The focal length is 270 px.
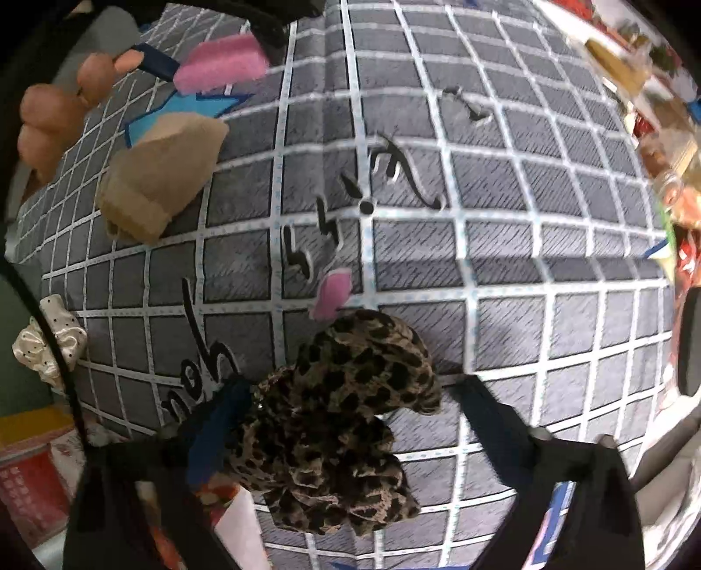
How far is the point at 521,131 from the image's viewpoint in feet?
0.363

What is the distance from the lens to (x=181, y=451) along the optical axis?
55mm

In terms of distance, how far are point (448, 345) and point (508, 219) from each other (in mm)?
66

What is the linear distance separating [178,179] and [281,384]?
106 mm

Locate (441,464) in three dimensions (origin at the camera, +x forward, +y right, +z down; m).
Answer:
(0.111, 0.044, 0.081)

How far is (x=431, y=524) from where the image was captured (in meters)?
0.109

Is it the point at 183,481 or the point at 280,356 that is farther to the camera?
the point at 280,356

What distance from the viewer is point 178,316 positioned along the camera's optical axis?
120 mm

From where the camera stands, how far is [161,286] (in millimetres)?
121

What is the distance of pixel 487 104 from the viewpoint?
11.2 centimetres

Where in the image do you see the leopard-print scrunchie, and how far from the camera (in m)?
(345, 412), 0.084 m

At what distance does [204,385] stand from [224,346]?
1.02 inches

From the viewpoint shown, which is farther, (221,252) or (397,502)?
(221,252)

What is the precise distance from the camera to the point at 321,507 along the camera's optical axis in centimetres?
7.7

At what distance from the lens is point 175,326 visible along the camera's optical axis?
0.120 m

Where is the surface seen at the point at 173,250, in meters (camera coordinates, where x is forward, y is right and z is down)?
(0.122, -0.098, -0.027)

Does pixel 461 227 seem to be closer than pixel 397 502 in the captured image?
No
